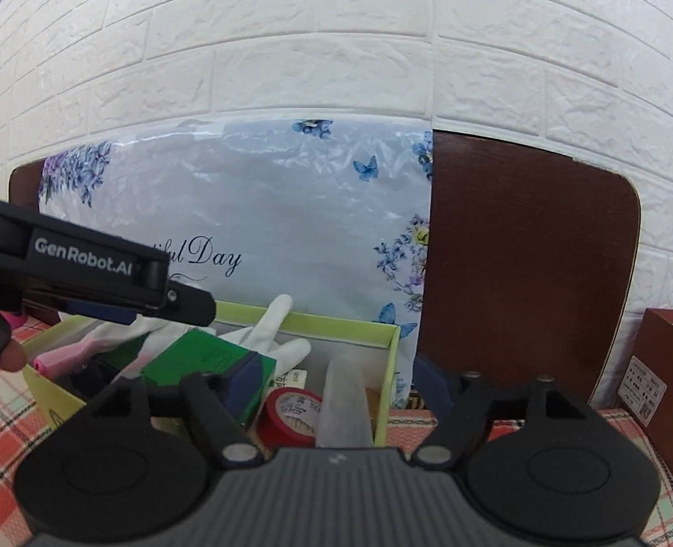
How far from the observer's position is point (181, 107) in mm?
272

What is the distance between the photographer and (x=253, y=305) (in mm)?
285

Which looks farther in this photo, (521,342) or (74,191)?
(74,191)

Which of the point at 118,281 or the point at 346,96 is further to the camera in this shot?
the point at 346,96

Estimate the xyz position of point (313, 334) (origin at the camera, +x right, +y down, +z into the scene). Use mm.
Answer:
(-18, 49, 265)

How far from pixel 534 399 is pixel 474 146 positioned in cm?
20.6

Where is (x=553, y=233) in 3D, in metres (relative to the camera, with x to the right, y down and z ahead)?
(0.176, -0.033, 0.226)

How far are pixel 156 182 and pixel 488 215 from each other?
0.29m

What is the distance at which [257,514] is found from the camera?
40mm

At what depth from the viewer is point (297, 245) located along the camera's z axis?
26.4 centimetres

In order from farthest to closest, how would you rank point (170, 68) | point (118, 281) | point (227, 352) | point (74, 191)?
1. point (74, 191)
2. point (170, 68)
3. point (227, 352)
4. point (118, 281)

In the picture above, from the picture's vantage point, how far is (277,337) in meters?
0.27

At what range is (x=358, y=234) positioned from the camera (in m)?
0.25

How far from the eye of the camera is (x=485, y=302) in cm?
25.1

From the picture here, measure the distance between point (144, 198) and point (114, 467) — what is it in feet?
0.97

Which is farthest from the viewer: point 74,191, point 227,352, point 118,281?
point 74,191

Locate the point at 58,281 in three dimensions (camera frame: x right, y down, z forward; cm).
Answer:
(-7.8, 0.2, 6.8)

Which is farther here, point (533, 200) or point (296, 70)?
point (296, 70)

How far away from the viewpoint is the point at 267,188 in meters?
0.26

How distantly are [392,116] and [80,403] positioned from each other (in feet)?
0.98

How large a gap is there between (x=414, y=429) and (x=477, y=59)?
1.047 ft

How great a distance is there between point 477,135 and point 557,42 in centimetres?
14.5

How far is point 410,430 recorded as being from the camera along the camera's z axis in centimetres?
25.2
